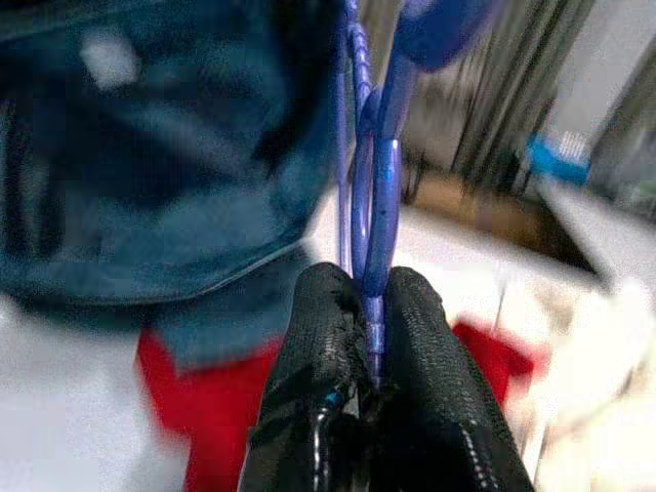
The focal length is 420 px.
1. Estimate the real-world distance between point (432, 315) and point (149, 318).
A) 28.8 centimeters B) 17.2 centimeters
A
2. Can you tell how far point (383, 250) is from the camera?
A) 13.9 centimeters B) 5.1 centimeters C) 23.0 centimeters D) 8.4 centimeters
D
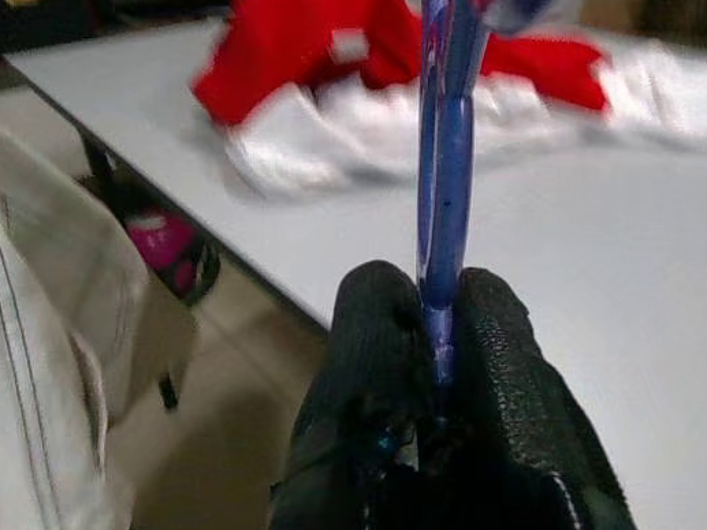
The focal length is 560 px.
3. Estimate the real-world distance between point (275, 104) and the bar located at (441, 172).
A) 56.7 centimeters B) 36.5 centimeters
B
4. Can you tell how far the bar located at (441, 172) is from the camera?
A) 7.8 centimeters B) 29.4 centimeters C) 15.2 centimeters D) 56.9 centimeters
A
